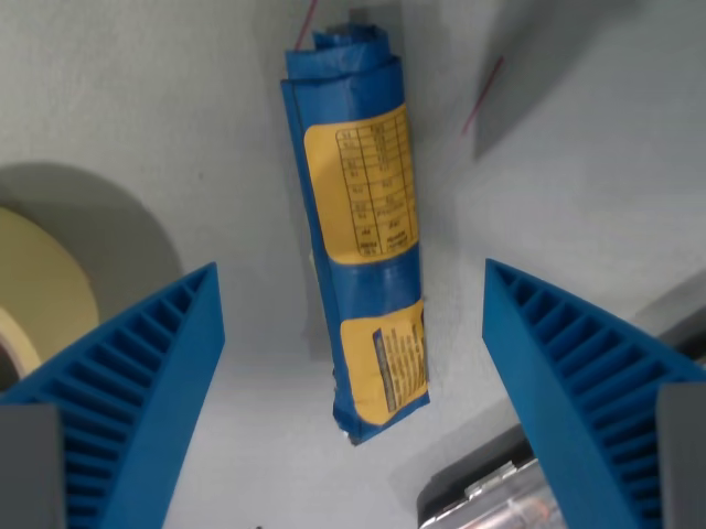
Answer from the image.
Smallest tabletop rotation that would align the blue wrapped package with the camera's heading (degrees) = 7
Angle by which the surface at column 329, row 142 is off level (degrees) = 18
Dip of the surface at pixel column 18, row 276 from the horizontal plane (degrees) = 90
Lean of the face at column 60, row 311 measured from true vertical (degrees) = 0
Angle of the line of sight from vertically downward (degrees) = 25
